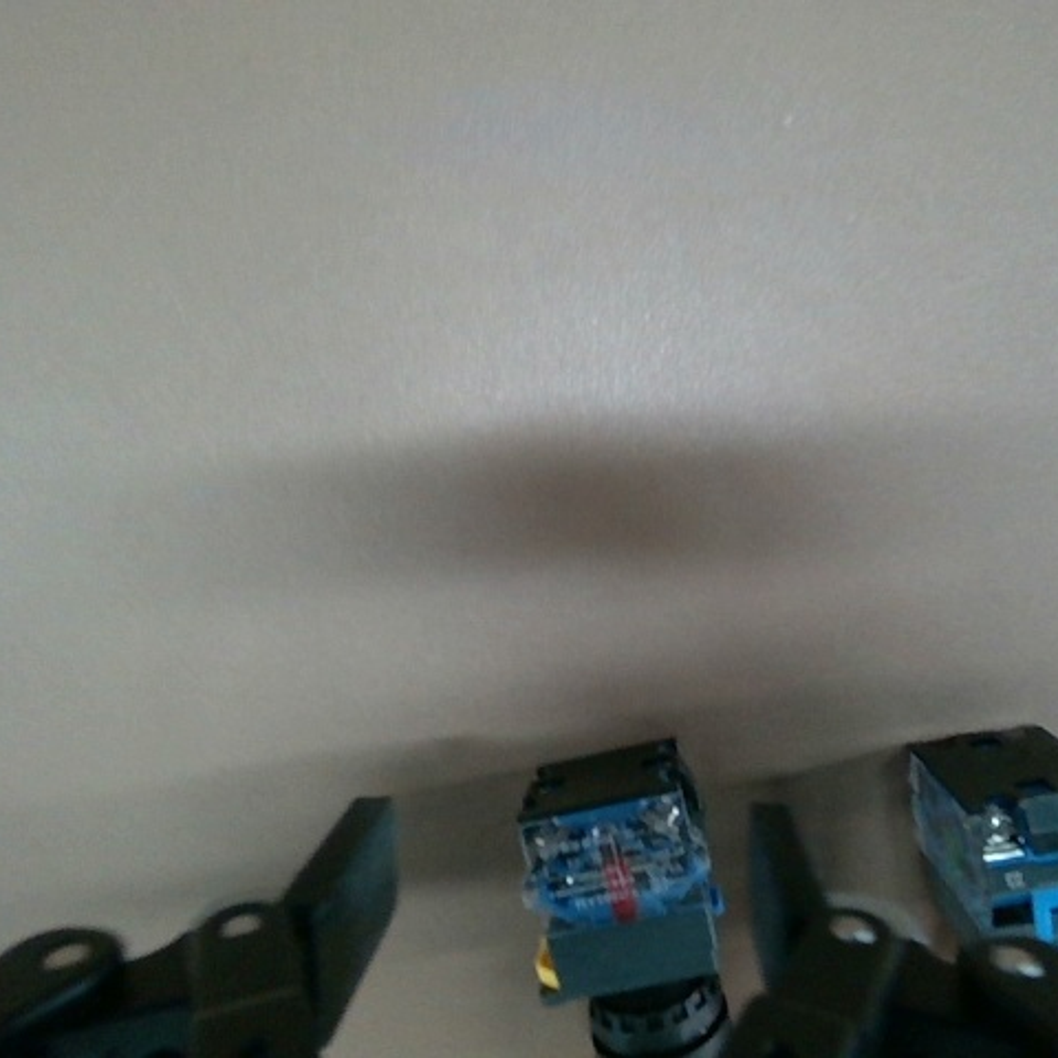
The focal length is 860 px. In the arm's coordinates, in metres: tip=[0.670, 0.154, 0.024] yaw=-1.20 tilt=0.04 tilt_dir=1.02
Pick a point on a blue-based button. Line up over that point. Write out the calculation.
Blue-based button: pixel (613, 867)
Where the gripper would land: (577, 842)
Offset right in the picture ≈ 0.007 m
Offset up in the picture ≈ -0.004 m
Picture right, in the arm's axes = (cos(yaw), sin(yaw)) = (cos(-1.20), sin(-1.20)) = (0.362, -0.932)
Picture up, in the arm's axes = (-sin(yaw), cos(yaw)) = (0.932, 0.362)
Move = offset right · picture right + offset up · picture up = 0.007 · (0.362, -0.932) + (-0.004) · (0.932, 0.362) = (-0.001, -0.008) m
Target = tip + move = (0.670, 0.154) + (-0.001, -0.008) = (0.669, 0.146) m
Length of the move = √((-0.001)² + (-0.008)²) = 0.008 m
Lined up before moving (within 0.02 m)? 0.008 < 0.02, so yes
